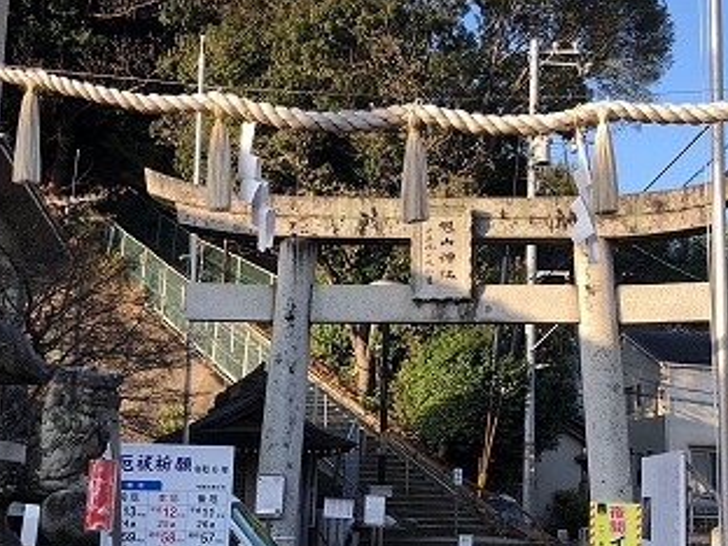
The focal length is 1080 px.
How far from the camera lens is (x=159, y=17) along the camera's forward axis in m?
30.7

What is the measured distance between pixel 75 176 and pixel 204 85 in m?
3.95

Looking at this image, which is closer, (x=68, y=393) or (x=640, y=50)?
(x=68, y=393)

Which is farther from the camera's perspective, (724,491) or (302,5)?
(302,5)

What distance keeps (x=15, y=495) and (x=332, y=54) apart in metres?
18.7

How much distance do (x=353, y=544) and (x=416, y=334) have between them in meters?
8.73

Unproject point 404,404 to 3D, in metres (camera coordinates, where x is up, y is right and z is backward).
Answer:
(-3.63, 1.14, -29.73)

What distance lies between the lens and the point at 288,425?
17945mm

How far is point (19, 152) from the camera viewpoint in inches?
242

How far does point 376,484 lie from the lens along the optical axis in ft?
86.5

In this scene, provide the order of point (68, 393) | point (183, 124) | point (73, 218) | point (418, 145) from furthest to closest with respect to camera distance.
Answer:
point (183, 124) → point (73, 218) → point (68, 393) → point (418, 145)

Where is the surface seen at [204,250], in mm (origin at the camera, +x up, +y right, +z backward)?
(651, -4786, -33270)

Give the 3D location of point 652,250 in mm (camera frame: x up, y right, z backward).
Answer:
(866, 11245, -41655)

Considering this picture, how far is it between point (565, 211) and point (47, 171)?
17.1 metres

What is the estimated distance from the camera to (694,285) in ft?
54.7

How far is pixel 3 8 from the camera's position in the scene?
6527mm

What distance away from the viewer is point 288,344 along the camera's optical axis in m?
18.2

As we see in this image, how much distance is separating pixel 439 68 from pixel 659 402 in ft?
47.4

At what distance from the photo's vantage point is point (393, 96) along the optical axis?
27503 millimetres

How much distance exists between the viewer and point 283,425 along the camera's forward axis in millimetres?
17920

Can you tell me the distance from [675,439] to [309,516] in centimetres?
1536

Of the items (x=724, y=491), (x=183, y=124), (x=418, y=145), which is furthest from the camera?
(x=183, y=124)

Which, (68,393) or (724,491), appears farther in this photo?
(68,393)
